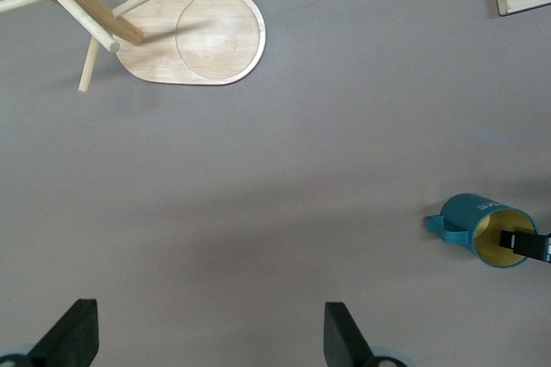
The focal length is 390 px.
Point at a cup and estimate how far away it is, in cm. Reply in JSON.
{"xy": [470, 222], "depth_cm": 49.8}
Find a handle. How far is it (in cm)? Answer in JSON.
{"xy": [455, 237], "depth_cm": 49.8}
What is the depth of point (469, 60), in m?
0.542
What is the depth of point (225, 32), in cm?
54.2
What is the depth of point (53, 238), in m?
0.601
